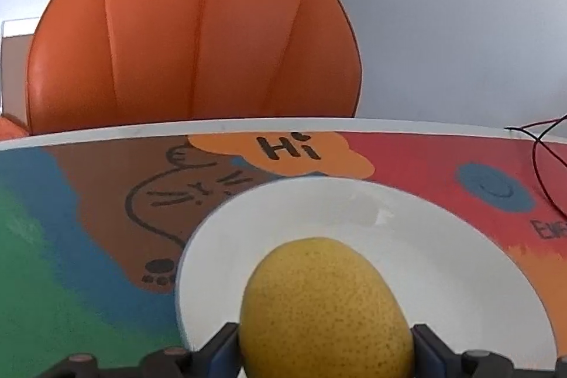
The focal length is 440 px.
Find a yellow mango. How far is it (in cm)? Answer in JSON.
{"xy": [328, 342], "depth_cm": 11.6}
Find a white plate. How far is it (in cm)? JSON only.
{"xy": [451, 237], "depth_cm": 28.1}
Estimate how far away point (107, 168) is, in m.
0.30
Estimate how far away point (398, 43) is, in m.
1.42
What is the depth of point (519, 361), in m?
0.21
